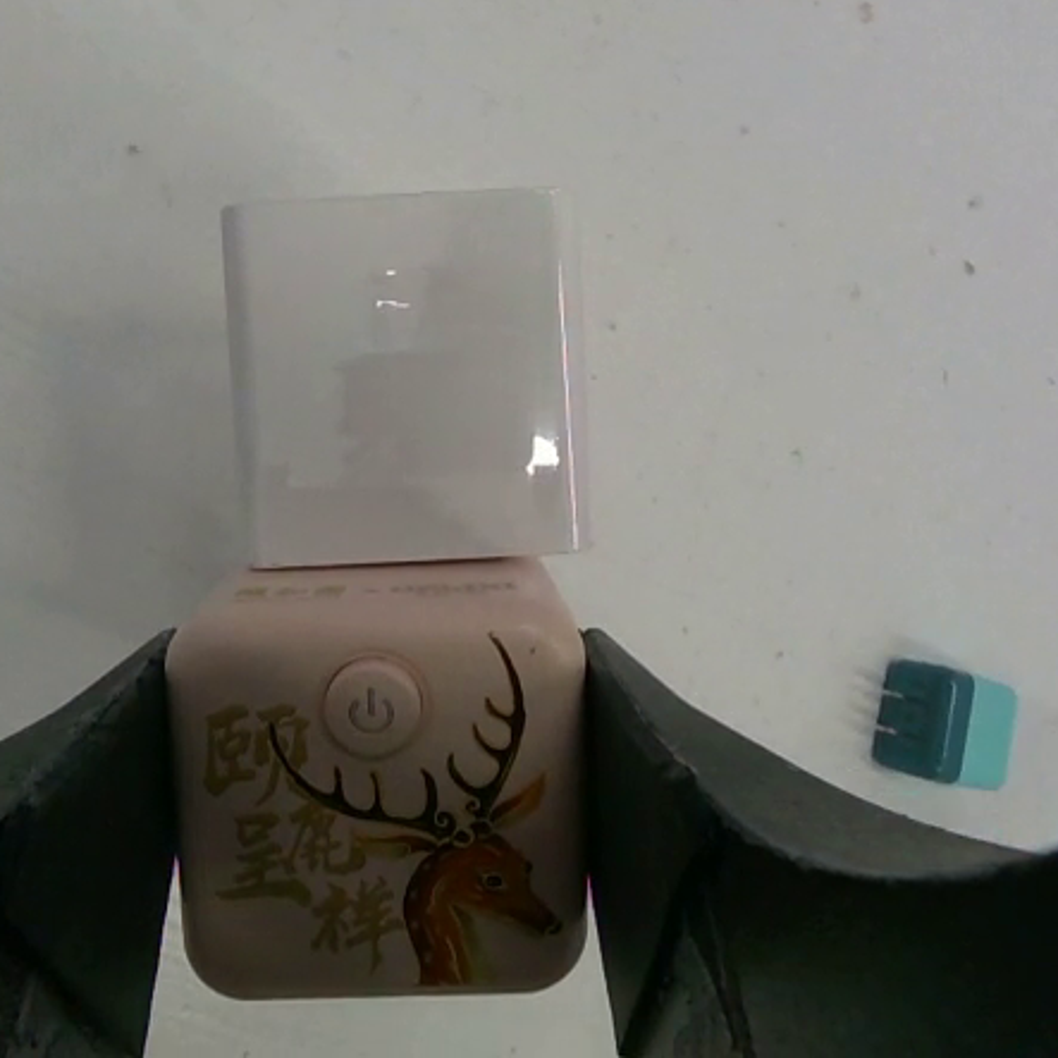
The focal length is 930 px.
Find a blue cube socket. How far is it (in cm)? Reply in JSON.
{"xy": [942, 722], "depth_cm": 32.5}
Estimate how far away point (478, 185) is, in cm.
26.8
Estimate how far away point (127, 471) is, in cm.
22.3
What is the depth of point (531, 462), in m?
0.137
